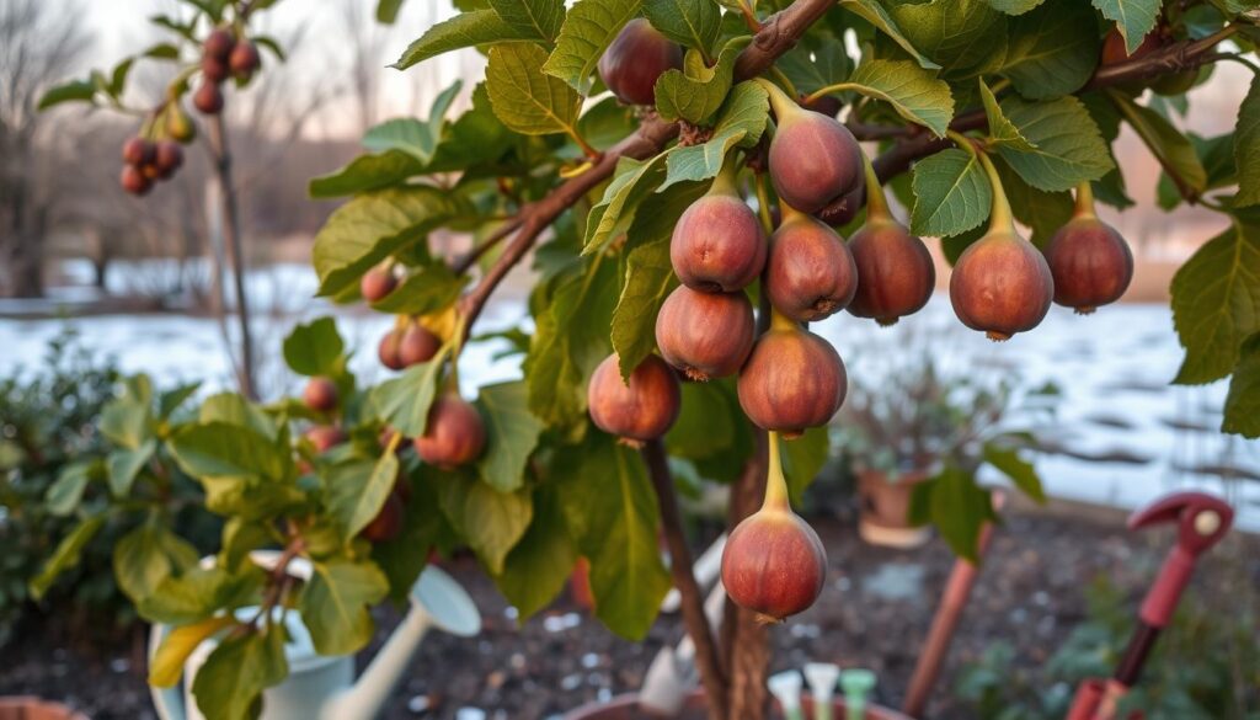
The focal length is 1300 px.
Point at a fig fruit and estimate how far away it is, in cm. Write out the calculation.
Pixel: (811, 156)
Edges: (773, 86), (833, 202)
Size in pixels = √((833 - 773)² + (202 - 86)²) = 131 px
Physical size ≈ 5.6 cm
Distance from the camera = focal length · physical size / size in pixels = 1300 · 5.6 / 131 = 55.6 cm
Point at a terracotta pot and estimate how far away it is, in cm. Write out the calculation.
Pixel: (889, 510)
Edges: (879, 470), (900, 547)
Size in pixels = √((900 - 879)² + (547 - 470)²) = 80 px
Physical size ≈ 18.0 cm
Distance from the camera = focal length · physical size / size in pixels = 1300 · 18.0 / 80 = 292.5 cm
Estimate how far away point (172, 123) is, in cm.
151.5
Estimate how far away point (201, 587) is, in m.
0.97
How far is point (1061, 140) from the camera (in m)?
0.64
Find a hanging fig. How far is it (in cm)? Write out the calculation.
Pixel: (775, 554)
Edges: (773, 432), (773, 619)
Size in pixels = 619 - 432 = 187 px
Physical size ≈ 8.3 cm
Distance from the camera = focal length · physical size / size in pixels = 1300 · 8.3 / 187 = 57.7 cm
